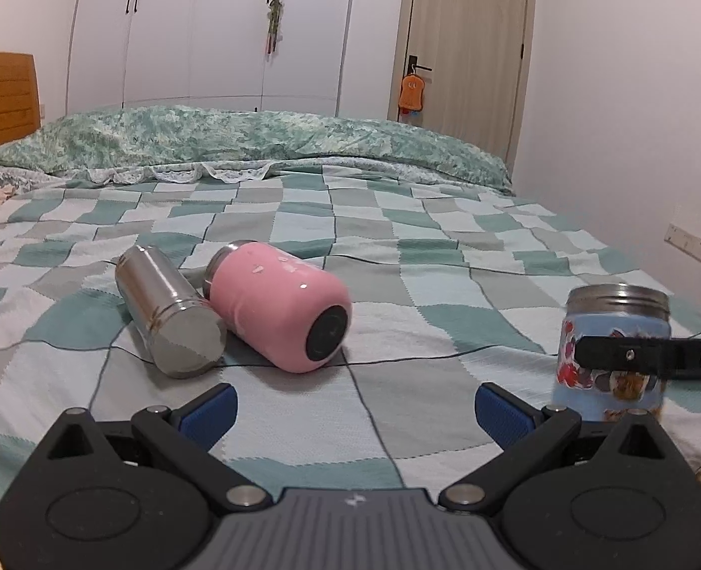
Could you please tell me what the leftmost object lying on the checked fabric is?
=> It is a shiny, silver-coloured metal cylinder lying on its side.
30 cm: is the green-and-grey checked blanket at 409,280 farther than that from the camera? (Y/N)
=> Y.
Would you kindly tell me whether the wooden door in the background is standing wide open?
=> No, it looks closed.
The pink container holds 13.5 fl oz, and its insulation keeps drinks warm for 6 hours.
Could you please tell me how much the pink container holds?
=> 13.5 fl oz
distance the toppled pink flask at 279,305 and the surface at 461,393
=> Just about 15.2 cm.
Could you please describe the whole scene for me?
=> A bed with a green, grey and white checked cover fills most of the view, with three containers on it: a metallic one and a pink one lying down, and a blue decorated one upright at the right. A dark gripper with two blue-padded fingers is in the foreground. Behind the bed are white cabinet doors and a light wooden door.
